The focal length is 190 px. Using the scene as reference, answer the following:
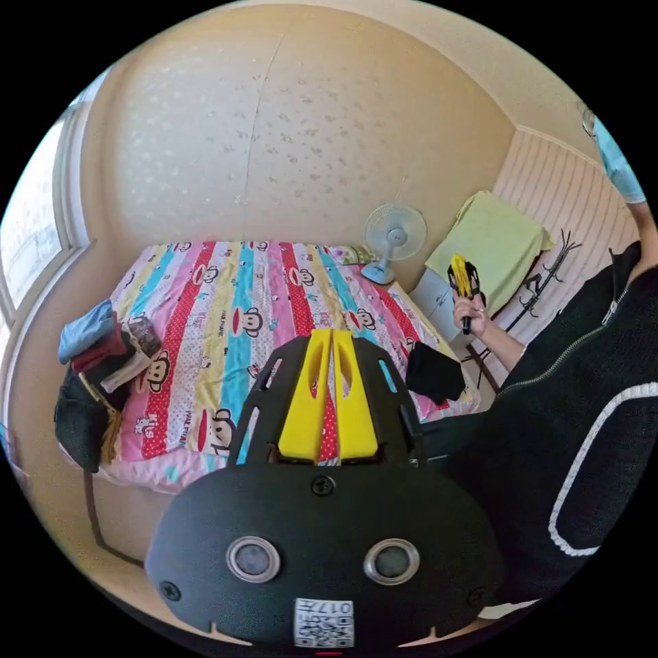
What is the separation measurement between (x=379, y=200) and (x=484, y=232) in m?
1.18

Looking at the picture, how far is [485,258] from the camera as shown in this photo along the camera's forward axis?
1.51 meters

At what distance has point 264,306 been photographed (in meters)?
1.07

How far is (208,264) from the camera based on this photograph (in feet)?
3.88

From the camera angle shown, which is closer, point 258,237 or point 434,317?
point 258,237

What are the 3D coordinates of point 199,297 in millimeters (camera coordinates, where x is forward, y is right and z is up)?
(982, -778, 230)

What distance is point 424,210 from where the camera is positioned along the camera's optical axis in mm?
1584

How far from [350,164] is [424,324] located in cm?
138.5

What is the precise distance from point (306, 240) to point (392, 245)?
77.8 centimetres

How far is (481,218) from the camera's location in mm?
1463

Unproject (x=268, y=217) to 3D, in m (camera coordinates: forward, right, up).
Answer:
(1.389, -0.521, 0.984)

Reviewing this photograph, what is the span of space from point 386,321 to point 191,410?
3.843 feet

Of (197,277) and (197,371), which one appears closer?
(197,371)

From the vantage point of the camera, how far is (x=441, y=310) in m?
1.98

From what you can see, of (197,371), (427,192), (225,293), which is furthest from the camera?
(427,192)

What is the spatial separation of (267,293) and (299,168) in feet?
3.35

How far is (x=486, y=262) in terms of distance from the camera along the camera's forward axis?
151.1 centimetres

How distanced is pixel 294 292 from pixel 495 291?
1892 mm

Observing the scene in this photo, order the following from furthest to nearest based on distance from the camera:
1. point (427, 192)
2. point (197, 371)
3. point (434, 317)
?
1. point (434, 317)
2. point (427, 192)
3. point (197, 371)

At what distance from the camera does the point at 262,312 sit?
1.04m

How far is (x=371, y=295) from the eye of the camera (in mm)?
1390

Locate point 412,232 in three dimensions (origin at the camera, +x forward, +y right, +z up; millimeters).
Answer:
(1210, 587, 743)

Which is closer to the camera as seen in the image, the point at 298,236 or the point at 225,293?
the point at 225,293
